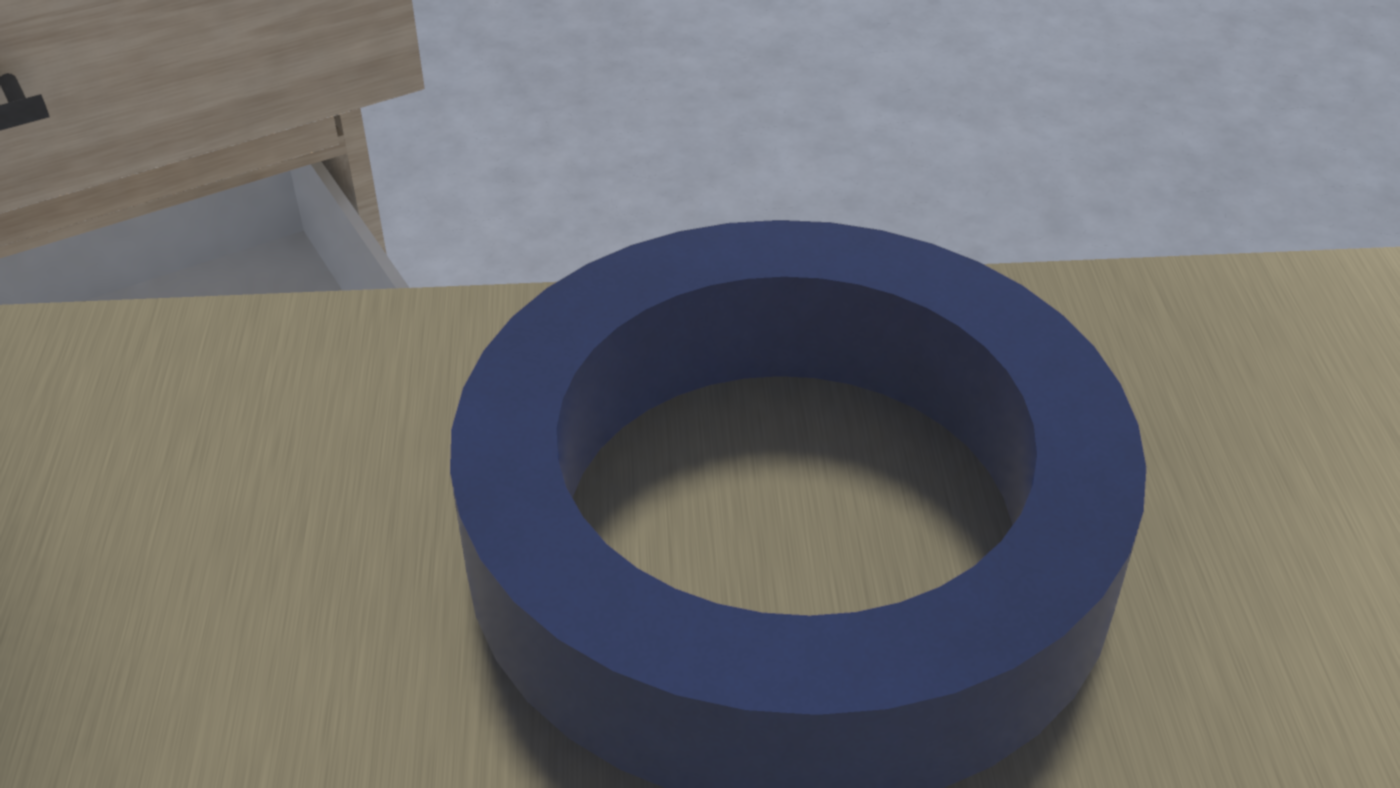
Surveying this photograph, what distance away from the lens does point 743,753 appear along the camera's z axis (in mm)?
211

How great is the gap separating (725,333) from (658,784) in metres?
0.09

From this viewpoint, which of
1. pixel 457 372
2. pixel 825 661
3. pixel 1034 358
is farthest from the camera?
pixel 457 372

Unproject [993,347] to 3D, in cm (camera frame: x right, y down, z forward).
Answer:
(4.9, -0.8, 25.7)

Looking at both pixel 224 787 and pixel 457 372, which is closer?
pixel 224 787

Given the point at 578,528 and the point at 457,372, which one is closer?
the point at 578,528

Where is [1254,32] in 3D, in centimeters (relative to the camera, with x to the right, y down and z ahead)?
(75.7, -49.3, 208.4)

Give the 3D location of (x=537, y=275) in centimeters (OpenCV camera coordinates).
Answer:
(-18.1, -13.2, 170.1)

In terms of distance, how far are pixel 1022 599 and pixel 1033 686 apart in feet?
0.04

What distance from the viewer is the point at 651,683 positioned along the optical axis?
0.21 m

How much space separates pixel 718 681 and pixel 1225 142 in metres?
1.84

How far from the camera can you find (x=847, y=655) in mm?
210

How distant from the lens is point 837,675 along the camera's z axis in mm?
208

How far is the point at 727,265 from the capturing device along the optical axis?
273 millimetres

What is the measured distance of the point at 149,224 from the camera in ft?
3.79

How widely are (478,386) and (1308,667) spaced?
0.455 feet

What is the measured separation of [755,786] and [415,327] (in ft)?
0.41

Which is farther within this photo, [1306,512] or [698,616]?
[1306,512]

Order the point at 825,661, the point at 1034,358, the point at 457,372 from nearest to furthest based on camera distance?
the point at 825,661 < the point at 1034,358 < the point at 457,372

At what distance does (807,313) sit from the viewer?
0.28 m

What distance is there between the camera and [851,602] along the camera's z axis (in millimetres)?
248

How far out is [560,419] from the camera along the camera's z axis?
247 mm
